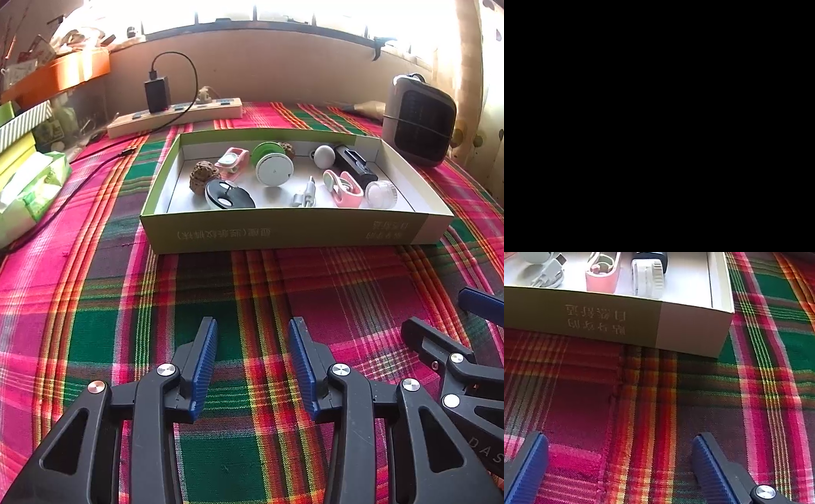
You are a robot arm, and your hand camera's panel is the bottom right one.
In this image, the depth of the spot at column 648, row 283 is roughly 0.16 m.
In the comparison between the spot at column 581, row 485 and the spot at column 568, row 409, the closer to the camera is the spot at column 581, row 485.
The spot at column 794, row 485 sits 0.12 m from the camera.
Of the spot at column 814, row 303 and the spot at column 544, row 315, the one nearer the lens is the spot at column 544, row 315.
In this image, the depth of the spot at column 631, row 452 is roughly 0.12 m.
